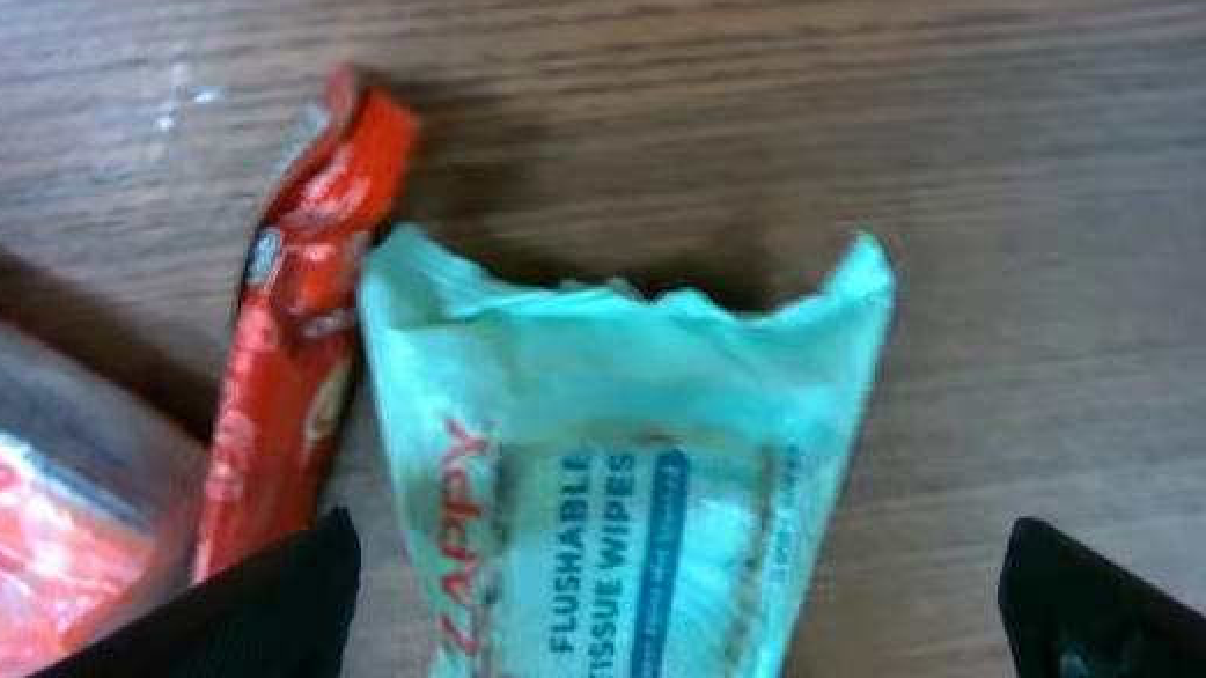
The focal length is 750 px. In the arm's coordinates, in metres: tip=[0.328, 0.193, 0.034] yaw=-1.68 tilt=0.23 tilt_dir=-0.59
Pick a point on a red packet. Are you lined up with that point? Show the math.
Red packet: pixel (288, 369)
Spot straight below the gripper: (672, 516)
Offset right in the picture ≈ -0.054 m
Offset up in the picture ≈ 0.018 m
Picture right, in the arm's axes = (cos(yaw), sin(yaw)) = (cos(-1.68), sin(-1.68)) = (-0.109, -0.994)
Picture up, in the arm's axes = (-sin(yaw), cos(yaw)) = (0.994, -0.109)
Move = offset right × picture right + offset up × picture up = -0.054 × (-0.109, -0.994) + 0.018 × (0.994, -0.109) = (0.024, 0.052) m
Goal = tip + move = (0.328, 0.193) + (0.024, 0.052) = (0.352, 0.245) m
Distance to move = √(0.024² + 0.052²) = 0.057 m
Lined up (within 0.02 m)? 0.057 ≥ 0.02, so no
